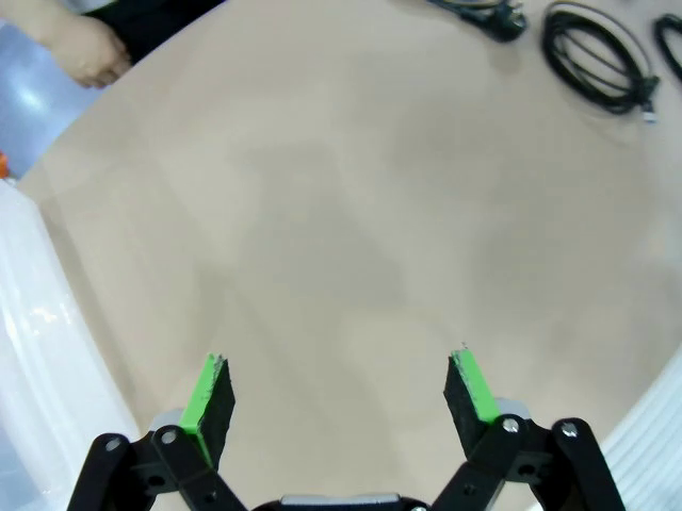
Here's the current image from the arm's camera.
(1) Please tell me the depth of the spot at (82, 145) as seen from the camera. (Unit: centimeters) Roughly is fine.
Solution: about 34 cm
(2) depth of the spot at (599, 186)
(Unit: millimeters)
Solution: about 297 mm
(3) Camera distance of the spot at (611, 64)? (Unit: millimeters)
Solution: about 315 mm
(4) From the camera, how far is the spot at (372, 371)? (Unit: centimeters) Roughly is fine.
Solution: about 29 cm
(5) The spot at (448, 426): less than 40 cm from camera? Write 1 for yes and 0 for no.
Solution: 1
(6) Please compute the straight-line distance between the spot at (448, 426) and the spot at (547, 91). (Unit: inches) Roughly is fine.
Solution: about 13 in
